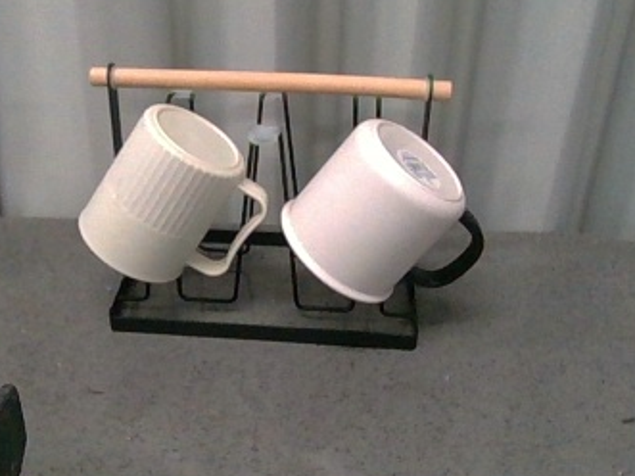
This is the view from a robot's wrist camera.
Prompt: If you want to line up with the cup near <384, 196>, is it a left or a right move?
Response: right

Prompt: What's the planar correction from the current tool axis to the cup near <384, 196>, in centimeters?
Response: 6.6 cm to the right, 14.2 cm down

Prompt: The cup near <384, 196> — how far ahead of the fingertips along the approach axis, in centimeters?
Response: 33.6 cm

